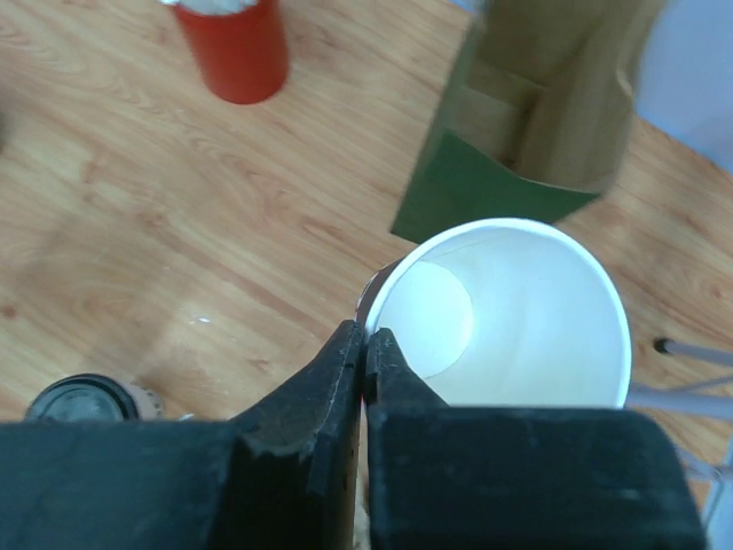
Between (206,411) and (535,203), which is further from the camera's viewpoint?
(206,411)

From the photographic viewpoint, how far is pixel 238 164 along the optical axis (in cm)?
56.5

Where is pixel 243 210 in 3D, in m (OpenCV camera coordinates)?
(-0.137, -0.073, 0.557)

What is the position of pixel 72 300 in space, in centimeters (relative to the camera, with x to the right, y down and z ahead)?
(-31.0, 2.7, 52.8)

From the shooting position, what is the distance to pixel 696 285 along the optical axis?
0.580 meters

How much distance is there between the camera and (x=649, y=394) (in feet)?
1.271

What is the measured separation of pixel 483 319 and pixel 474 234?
0.056 metres

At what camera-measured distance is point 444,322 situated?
0.202 m

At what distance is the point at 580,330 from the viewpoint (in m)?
0.163

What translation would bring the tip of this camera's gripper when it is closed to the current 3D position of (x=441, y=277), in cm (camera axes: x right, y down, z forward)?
(3.1, -1.6, 4.9)

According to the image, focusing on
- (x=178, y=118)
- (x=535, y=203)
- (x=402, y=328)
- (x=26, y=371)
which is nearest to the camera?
(x=402, y=328)

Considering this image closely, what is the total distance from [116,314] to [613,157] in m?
0.491

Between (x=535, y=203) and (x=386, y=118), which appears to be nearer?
(x=535, y=203)

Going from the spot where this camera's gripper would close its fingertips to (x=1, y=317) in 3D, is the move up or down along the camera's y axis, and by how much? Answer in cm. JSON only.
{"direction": "down", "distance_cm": 2.7}

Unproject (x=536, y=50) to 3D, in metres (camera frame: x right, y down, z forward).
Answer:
(0.177, -0.232, 0.499)

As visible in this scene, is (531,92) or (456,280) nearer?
(456,280)

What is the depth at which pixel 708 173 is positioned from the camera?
606mm

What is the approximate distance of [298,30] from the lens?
23.54 inches

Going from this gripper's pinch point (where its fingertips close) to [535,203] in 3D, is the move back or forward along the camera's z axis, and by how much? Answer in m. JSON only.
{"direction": "forward", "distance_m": 0.186}

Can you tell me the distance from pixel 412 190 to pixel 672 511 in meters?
0.400

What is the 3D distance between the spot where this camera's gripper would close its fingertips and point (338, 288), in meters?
0.401

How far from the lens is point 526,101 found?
56.3 cm

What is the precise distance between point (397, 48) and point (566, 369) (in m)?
0.537

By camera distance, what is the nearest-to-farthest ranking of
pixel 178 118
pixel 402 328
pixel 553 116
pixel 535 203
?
1. pixel 402 328
2. pixel 535 203
3. pixel 553 116
4. pixel 178 118

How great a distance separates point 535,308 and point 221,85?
48.0 cm

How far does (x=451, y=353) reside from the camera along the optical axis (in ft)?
0.669

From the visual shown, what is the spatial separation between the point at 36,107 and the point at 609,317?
638 mm
